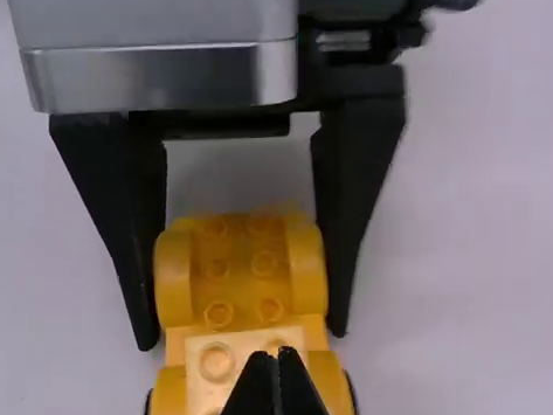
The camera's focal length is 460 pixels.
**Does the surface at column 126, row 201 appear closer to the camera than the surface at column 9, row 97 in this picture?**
Yes

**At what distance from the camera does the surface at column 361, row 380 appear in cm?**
15.9

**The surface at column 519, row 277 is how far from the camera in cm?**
18.1

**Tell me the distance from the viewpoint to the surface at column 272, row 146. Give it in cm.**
21.7

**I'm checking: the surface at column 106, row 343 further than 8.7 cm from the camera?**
Yes

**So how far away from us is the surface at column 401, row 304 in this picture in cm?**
17.4

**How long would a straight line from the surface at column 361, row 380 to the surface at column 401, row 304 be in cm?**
3.3

